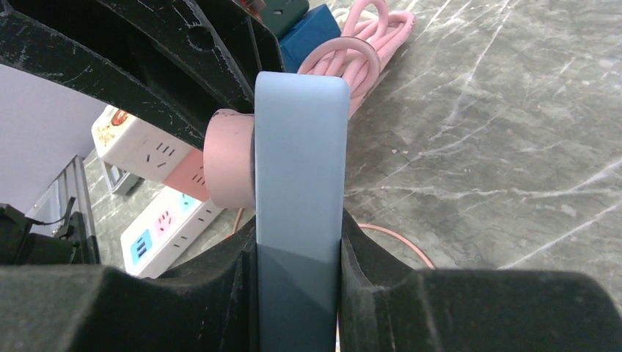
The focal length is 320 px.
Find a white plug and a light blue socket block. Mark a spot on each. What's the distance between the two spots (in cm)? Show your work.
White plug: pixel (175, 218), depth ≈ 35.9 cm
Light blue socket block: pixel (301, 100), depth ≈ 9.0 cm
Offset in the image plane ≈ 17.0 cm
Depth offset = 35.9 − 9.0 = 26.9 cm
Distance = √(offset in the image plane² + depth offset²) = √(17.0² + 26.9²) = 31.8 cm
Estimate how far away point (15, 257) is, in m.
0.410
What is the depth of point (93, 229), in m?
0.514
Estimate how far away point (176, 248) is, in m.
0.356
